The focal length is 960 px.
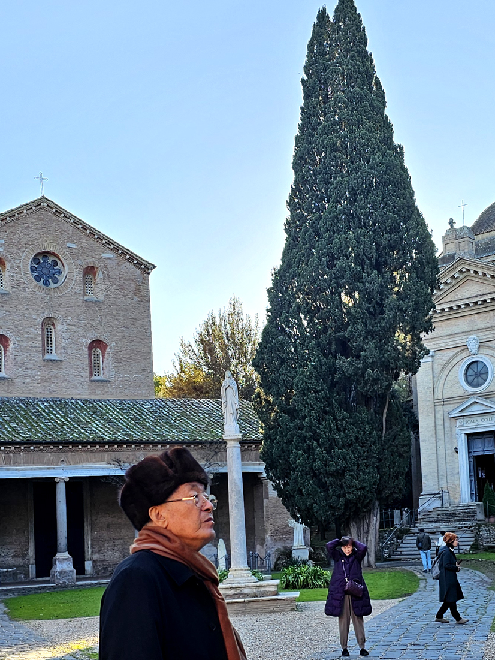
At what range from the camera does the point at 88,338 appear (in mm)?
38886

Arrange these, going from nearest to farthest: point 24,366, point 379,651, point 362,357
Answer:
1. point 379,651
2. point 362,357
3. point 24,366

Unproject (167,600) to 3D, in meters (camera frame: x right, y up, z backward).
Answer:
(-0.23, -0.79, -2.74)

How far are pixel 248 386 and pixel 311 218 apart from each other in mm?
21063

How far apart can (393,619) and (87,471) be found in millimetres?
17173

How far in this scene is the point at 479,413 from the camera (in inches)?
1567

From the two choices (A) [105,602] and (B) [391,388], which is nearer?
(A) [105,602]

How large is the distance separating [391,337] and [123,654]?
25.6 meters

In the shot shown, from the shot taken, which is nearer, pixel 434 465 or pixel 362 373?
pixel 362 373

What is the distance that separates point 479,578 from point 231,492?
7.68 metres

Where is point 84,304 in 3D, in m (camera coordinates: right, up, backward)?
(-6.40, 0.91, -39.11)

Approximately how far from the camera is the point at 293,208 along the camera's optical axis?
29.7 m

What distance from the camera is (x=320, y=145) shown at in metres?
29.5

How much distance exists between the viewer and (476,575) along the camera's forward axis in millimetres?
23587

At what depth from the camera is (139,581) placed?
2.70m

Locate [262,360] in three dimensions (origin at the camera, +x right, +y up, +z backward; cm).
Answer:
(47, -93, -2851)

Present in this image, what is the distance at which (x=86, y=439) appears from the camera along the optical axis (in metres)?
31.4

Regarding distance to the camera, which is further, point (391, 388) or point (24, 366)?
point (24, 366)

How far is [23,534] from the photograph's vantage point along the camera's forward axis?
32888mm

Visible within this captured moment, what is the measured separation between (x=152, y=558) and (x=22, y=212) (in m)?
36.9

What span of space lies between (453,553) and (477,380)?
85.1 feet

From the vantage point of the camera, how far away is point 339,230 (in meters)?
28.4

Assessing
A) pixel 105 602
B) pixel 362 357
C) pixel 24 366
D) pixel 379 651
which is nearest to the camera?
pixel 105 602
